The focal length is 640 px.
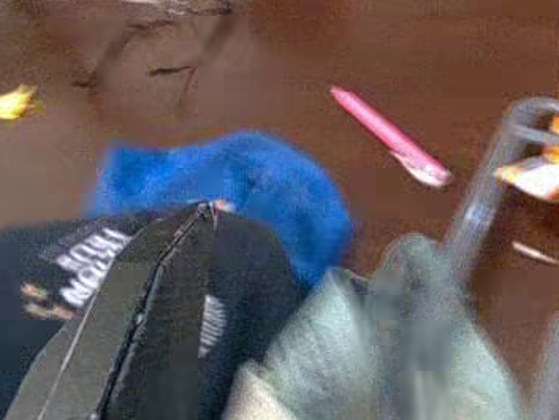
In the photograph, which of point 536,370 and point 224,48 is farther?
point 224,48

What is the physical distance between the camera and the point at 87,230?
0.283 metres

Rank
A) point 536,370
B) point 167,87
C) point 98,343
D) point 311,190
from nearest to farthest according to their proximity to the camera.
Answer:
point 98,343
point 536,370
point 311,190
point 167,87

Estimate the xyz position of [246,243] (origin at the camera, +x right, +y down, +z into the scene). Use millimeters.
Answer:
(-14, 13, 276)

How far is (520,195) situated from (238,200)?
0.175 metres

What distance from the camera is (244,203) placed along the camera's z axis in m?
0.409

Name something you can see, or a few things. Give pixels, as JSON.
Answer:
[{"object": "white hanger", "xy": [480, 200]}]

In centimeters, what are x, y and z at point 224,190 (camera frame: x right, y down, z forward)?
(-3.6, -1.3, 42.5)

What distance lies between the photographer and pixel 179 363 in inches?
3.66

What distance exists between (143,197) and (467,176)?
9.13 inches

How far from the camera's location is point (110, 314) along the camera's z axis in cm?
8.3

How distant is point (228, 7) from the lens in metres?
0.642

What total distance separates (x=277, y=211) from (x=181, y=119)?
0.544 feet

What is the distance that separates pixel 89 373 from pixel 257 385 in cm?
15.6

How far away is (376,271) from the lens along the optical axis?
32.8 centimetres

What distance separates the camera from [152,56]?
63.5 cm

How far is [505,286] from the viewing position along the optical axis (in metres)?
0.291

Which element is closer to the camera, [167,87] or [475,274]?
[475,274]
